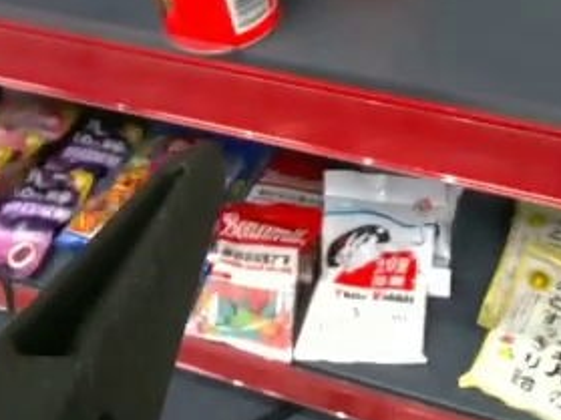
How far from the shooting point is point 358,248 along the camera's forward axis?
73.6cm

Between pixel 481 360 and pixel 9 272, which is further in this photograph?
pixel 9 272

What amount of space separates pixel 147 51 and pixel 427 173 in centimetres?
17.4

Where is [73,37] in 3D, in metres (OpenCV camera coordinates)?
(-0.118, -0.102, 0.418)

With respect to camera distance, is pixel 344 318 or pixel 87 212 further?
pixel 87 212

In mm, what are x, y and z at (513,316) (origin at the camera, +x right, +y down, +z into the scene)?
(246, 115, 674)

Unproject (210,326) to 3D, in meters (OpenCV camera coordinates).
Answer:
(-0.072, 0.128, 0.765)

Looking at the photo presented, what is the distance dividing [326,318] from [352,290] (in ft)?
0.134

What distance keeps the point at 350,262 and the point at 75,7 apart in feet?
1.319

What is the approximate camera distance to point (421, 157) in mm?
338

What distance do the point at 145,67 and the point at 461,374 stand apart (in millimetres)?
455

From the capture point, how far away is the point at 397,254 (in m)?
0.722

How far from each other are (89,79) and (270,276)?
38.1 cm

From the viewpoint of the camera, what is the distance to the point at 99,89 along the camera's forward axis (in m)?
0.423

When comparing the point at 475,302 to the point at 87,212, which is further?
the point at 87,212

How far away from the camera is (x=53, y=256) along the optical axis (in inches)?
34.87

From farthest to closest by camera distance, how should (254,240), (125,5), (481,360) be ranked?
(254,240) > (481,360) > (125,5)

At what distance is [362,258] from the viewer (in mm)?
731

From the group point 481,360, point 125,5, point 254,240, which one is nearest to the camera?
point 125,5

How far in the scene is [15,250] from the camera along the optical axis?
87.6 centimetres

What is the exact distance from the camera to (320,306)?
0.732 meters

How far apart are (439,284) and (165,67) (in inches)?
17.13

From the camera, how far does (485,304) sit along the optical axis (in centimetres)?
70.8
